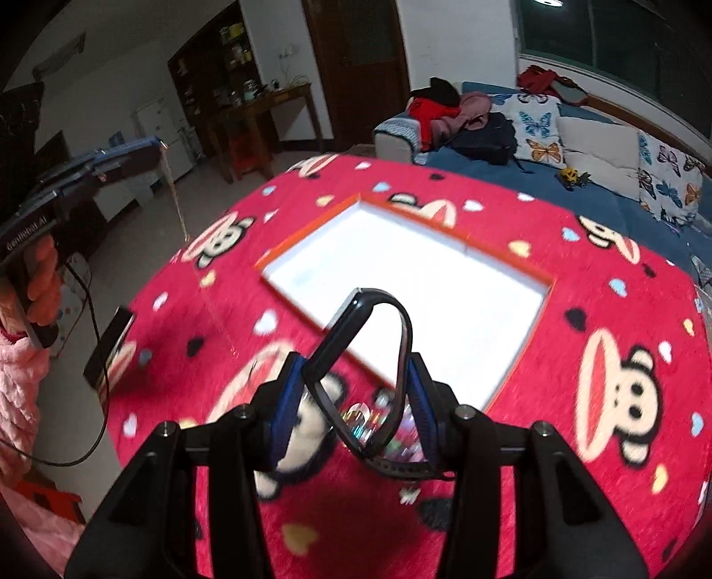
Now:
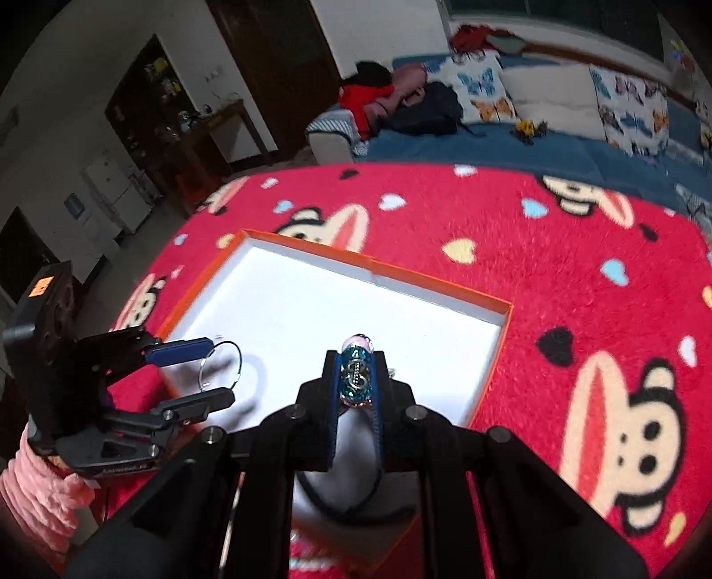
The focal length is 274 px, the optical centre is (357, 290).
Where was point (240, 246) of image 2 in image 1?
[351, 206]
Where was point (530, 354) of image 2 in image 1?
[559, 319]
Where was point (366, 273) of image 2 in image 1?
[460, 246]
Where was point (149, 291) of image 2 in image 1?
[233, 226]
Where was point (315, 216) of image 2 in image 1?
[412, 200]
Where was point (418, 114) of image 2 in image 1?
[478, 140]
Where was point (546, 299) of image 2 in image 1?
[572, 289]
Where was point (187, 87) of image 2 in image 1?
[258, 58]
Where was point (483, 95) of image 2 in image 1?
[538, 136]
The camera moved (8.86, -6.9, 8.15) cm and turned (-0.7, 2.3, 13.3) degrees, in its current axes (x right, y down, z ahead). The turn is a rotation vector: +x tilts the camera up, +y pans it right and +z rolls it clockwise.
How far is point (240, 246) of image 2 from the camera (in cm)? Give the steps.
In image 1: (351, 206)
Lens distortion: too large to triangulate
Estimated depth ≈ 31.2 cm
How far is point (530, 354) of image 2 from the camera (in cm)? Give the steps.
In image 1: (559, 319)
Lens distortion: too large to triangulate
Estimated depth ≈ 16.5 cm
